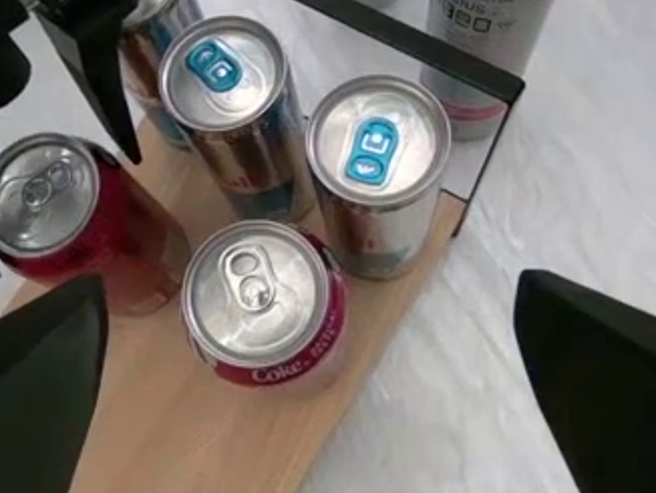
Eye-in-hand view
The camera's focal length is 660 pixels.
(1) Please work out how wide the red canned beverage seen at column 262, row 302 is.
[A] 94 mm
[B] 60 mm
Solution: B
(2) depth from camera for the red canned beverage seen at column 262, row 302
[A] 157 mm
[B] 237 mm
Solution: B
